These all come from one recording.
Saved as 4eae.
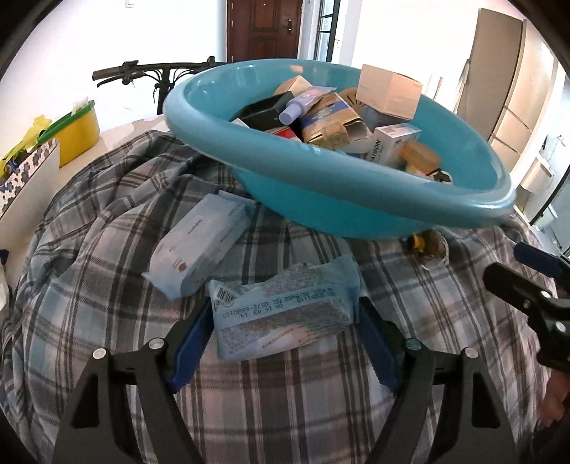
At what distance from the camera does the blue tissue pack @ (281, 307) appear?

9.7 centimetres.

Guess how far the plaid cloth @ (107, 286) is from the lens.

11.5 centimetres.

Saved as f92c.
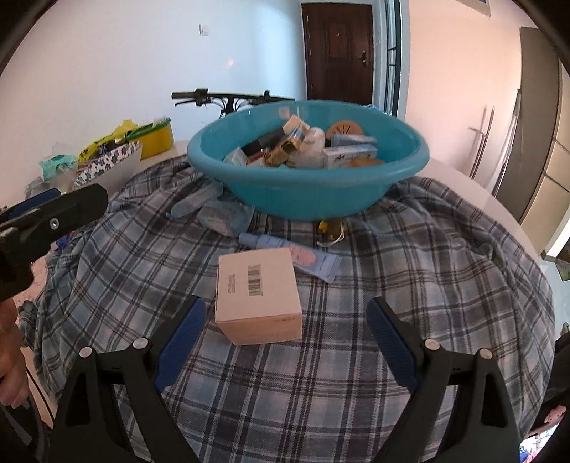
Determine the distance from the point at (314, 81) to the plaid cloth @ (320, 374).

425.0 centimetres.

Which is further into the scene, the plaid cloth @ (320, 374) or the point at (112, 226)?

The point at (112, 226).

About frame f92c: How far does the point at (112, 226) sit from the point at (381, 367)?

39.4 centimetres.

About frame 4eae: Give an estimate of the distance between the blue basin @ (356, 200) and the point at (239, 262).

10.6 centimetres.

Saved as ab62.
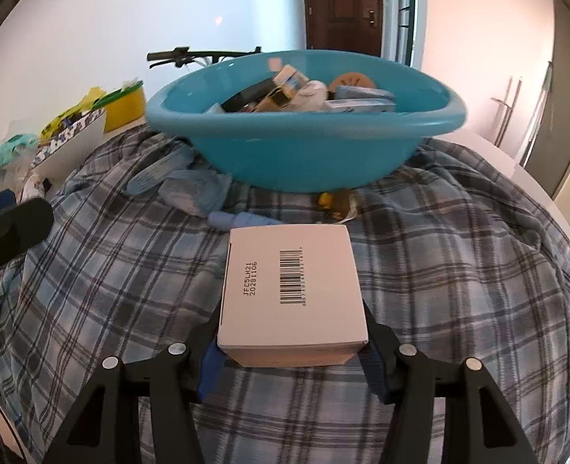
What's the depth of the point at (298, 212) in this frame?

21.0 centimetres.

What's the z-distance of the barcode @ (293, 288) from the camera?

9.4 centimetres.

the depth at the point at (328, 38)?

283.3 centimetres.

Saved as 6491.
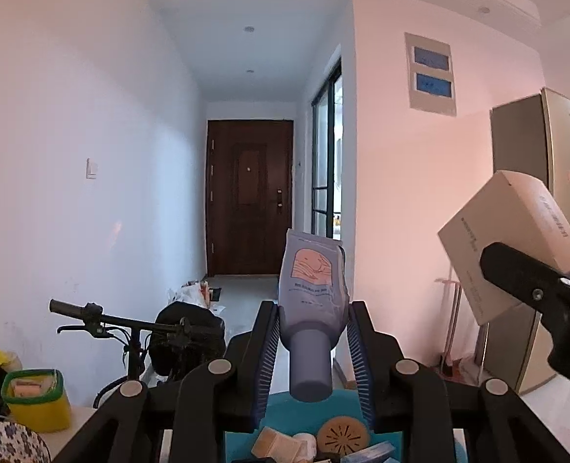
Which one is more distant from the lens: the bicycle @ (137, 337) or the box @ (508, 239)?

The bicycle.

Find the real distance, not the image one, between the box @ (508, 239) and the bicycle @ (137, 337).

79.5 centimetres.

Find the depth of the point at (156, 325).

70.5 centimetres.

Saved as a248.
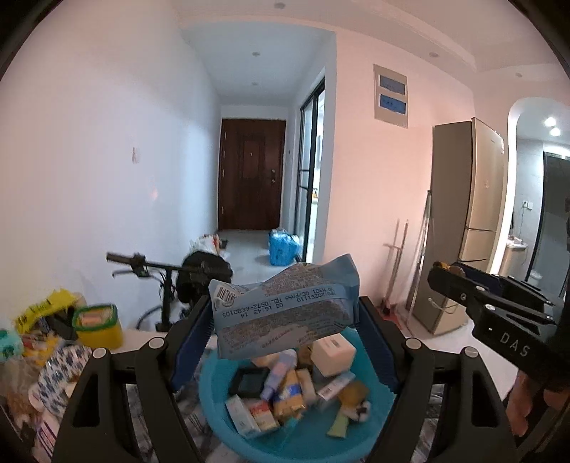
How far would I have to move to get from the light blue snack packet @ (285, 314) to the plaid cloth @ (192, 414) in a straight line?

37.0 centimetres.

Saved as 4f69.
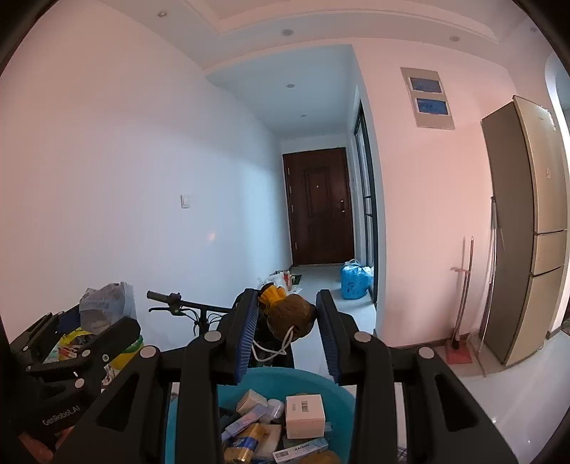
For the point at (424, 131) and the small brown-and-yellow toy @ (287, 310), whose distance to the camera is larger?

The point at (424, 131).

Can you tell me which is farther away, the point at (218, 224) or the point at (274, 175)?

The point at (274, 175).

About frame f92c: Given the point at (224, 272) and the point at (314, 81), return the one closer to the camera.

The point at (224, 272).

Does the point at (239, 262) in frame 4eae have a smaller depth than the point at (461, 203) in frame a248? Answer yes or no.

Yes.

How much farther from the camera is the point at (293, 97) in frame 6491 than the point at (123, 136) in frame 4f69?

291.9 centimetres.

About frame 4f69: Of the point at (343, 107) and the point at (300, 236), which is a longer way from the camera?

The point at (300, 236).

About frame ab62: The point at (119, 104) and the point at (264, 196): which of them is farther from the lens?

The point at (119, 104).

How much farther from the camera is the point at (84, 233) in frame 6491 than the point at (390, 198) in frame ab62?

87.7 centimetres.

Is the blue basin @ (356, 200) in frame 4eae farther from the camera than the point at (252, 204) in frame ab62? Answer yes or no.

No.

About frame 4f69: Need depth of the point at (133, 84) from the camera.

76.1 centimetres.

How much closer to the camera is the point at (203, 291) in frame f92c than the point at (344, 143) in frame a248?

115.7 centimetres.

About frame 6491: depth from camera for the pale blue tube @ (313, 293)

12.5 centimetres.

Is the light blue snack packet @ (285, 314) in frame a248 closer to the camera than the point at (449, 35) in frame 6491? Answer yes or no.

Yes.

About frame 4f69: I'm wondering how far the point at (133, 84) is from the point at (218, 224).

126.3 centimetres.

